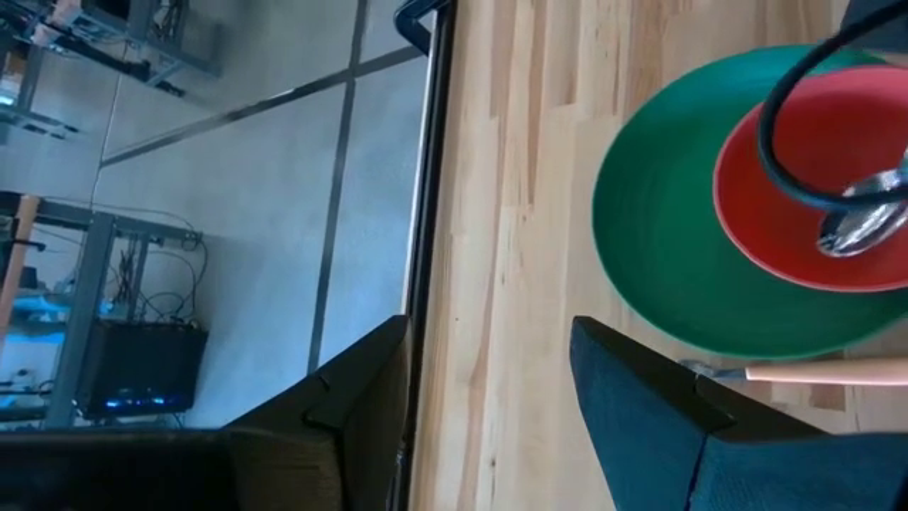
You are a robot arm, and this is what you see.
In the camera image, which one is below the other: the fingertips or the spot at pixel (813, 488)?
the spot at pixel (813, 488)

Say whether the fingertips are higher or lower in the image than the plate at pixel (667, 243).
lower

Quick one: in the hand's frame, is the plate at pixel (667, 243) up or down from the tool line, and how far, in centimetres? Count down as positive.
+7.3

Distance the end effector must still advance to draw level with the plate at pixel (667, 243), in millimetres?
300

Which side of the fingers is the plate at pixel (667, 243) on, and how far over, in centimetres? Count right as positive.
+17.9

